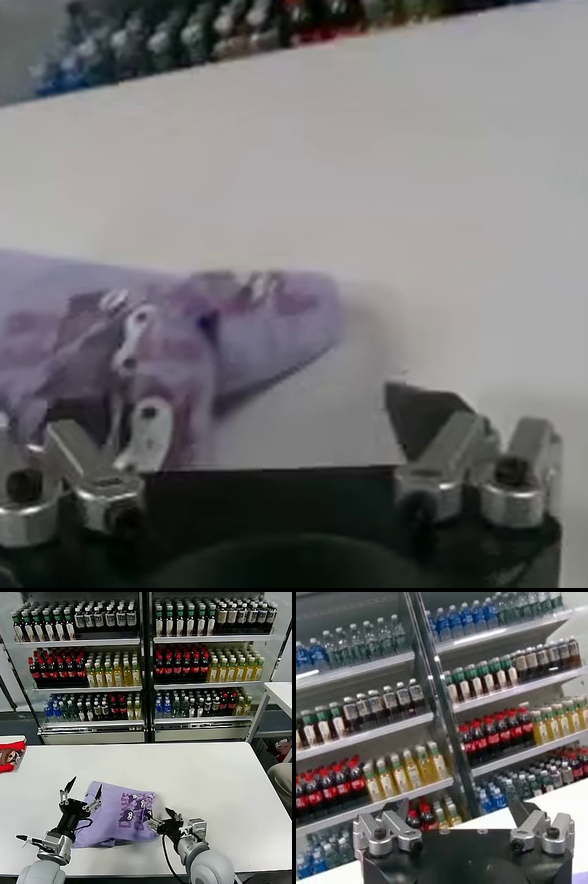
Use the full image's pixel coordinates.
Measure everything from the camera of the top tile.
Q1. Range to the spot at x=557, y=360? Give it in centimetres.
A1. 27.6 centimetres.

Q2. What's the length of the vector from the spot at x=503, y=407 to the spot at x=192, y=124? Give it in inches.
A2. 13.4 inches.

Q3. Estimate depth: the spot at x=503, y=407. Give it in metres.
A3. 0.266 metres.

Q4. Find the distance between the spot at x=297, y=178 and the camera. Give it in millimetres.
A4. 429 millimetres.

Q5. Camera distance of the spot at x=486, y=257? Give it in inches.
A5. 13.0 inches.

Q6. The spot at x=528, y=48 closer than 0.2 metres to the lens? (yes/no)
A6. No.

